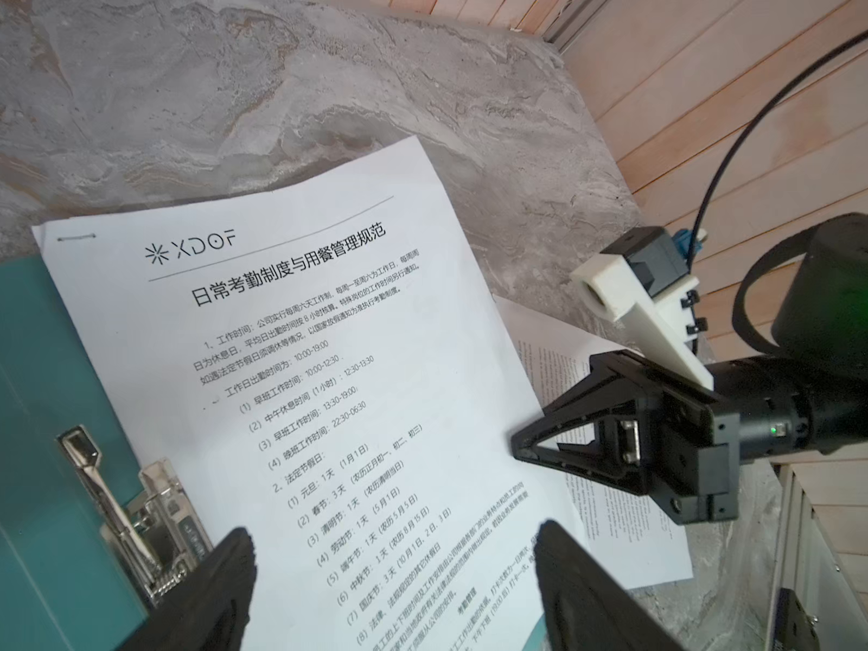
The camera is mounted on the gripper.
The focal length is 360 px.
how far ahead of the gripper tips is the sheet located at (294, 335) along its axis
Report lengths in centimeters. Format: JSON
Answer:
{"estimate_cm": 12.2}
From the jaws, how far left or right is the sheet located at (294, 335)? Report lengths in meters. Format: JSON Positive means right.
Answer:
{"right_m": -0.054}
